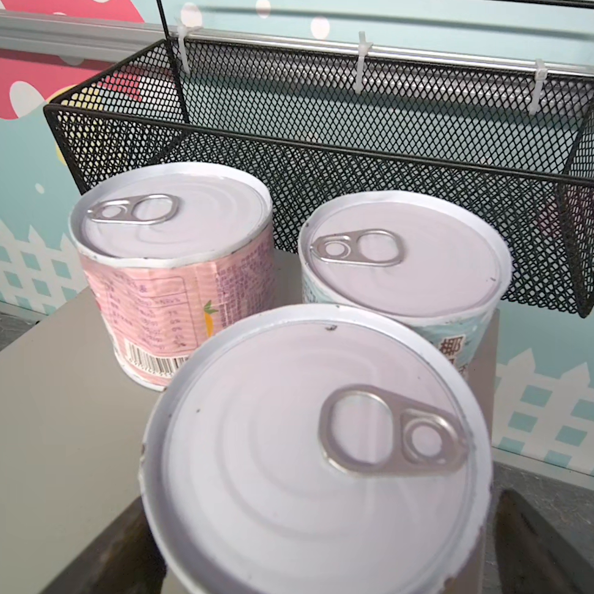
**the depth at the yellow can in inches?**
3.1 in.

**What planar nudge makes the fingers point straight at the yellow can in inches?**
Left 0.0 in, then up 0.9 in.

